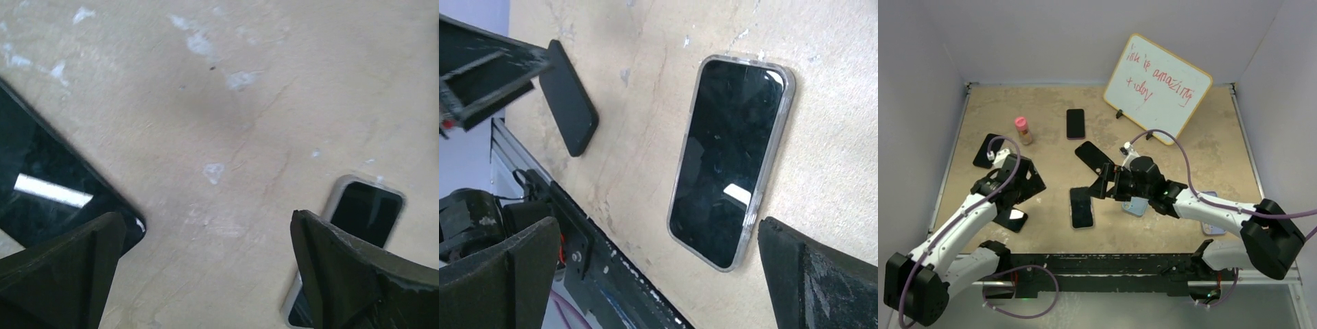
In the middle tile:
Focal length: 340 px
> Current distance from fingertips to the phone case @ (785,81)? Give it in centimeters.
12.1
